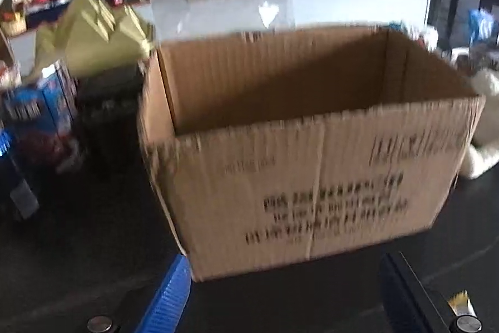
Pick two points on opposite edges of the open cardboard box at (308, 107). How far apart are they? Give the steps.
Real span ≈ 20.9 cm
Edge pixels: (294, 28), (335, 254)
Span in the image = √((335 − 294)² + (254 − 28)²) = 230 px
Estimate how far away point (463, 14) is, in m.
1.74
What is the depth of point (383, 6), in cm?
134.9
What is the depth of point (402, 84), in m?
0.32
